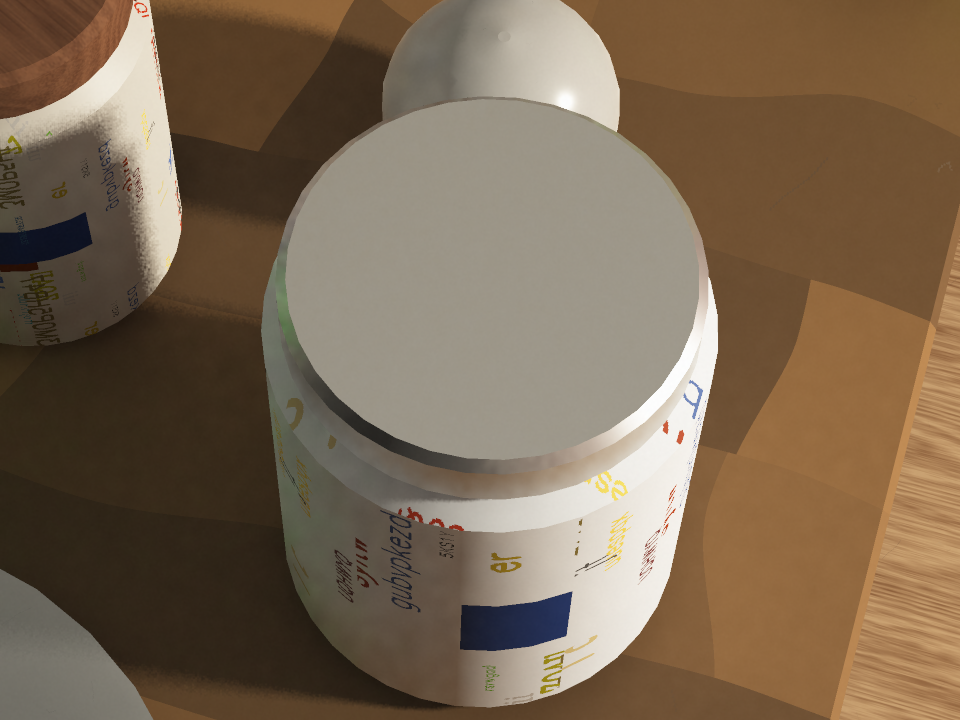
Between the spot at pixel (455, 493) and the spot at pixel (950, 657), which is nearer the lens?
spot at pixel (455, 493)
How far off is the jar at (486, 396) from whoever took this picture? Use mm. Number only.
479
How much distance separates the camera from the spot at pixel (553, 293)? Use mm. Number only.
490
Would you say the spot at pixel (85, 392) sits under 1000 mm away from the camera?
Yes
